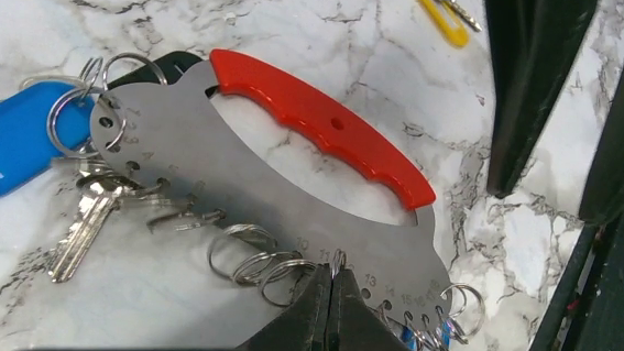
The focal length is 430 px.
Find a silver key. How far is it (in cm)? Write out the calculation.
Position in the image: (97, 205)
Opposite edges: (59, 282), (108, 182)
Size in the image = sqrt((108 - 59)^2 + (282 - 182)^2) = 111 px
Physical size: about 3.5 cm
Distance = focal length * physical size / size in the image = 430 * 3.5 / 111 = 13.6 cm
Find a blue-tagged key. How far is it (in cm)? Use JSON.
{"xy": [25, 150], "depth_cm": 13.0}
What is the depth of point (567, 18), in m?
0.090
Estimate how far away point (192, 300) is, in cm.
14.6
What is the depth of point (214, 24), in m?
0.185
